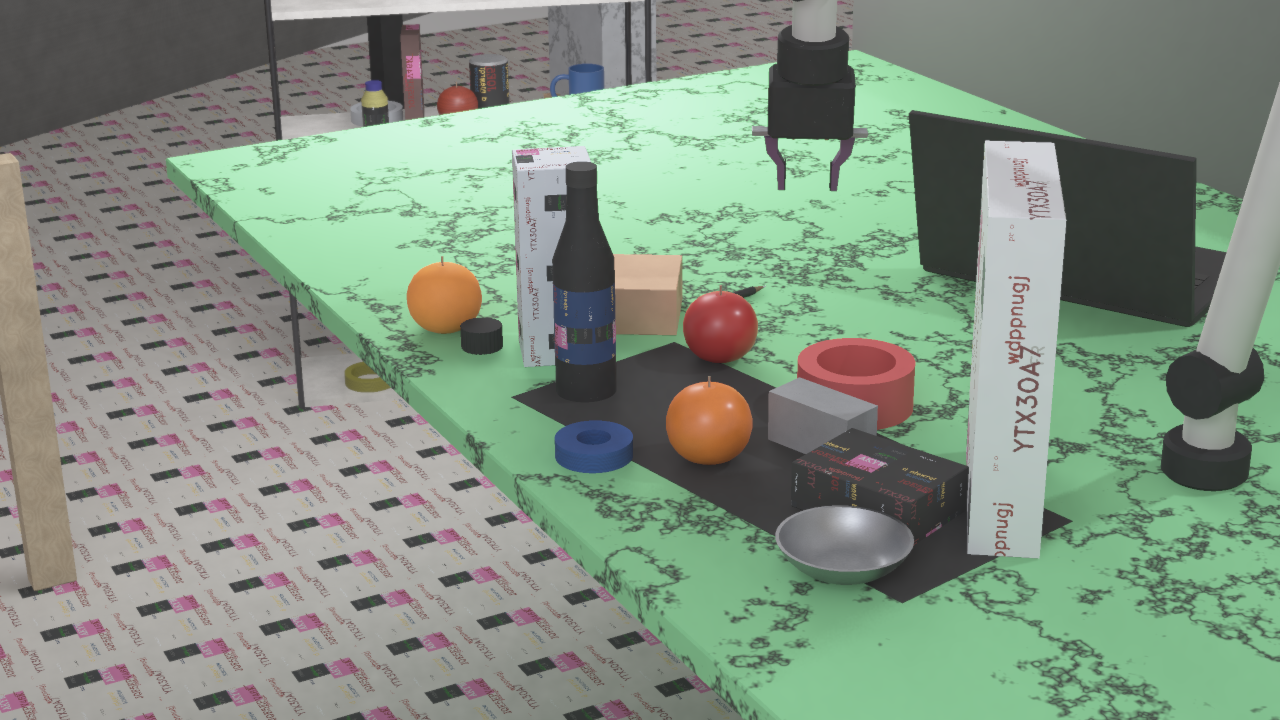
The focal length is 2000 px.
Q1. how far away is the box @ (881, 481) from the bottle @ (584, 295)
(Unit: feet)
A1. 1.2 feet

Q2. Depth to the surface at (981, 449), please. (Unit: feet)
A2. 5.3 feet

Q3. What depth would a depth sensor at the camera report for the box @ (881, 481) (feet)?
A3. 5.5 feet

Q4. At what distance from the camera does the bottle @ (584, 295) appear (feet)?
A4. 6.2 feet

